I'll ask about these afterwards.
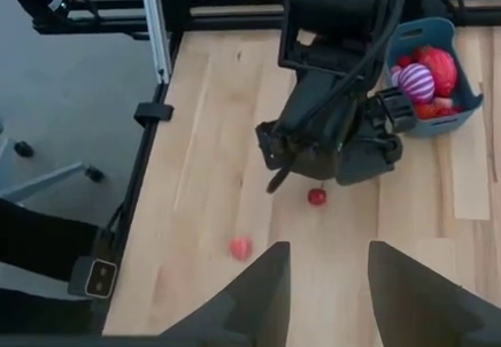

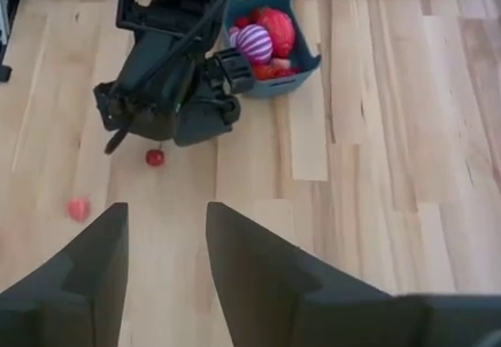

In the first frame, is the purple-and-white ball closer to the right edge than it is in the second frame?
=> yes
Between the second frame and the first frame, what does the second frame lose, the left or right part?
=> left
